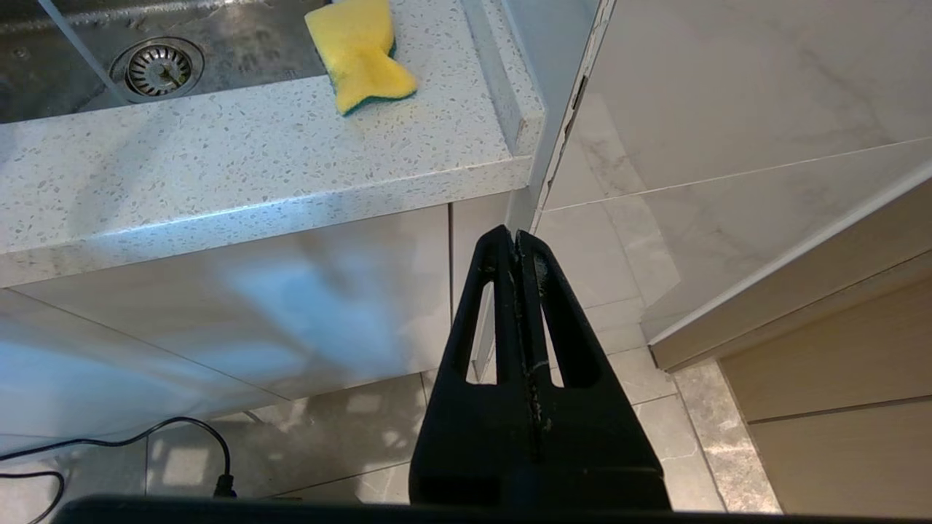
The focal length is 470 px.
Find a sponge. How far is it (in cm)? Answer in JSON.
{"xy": [361, 52], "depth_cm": 33.8}
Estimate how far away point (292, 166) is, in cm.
31.3
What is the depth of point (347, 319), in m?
0.60
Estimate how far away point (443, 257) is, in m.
0.48
